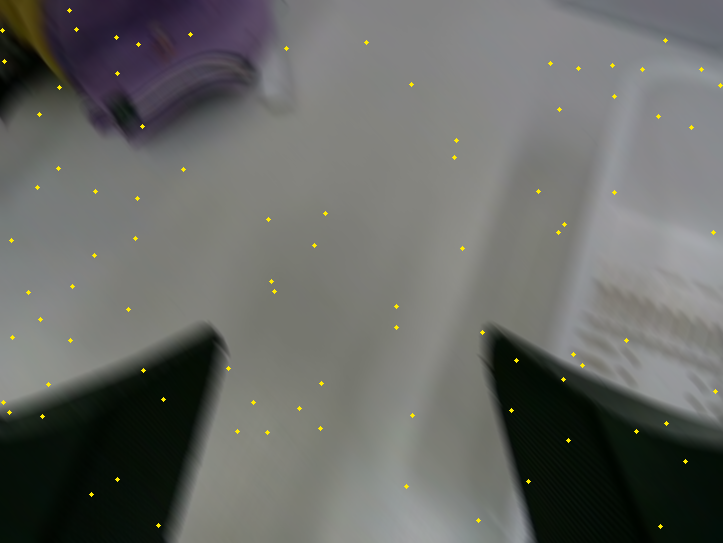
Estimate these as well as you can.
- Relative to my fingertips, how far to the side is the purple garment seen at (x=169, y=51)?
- left: 194 mm
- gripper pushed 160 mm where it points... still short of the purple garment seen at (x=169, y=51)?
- yes
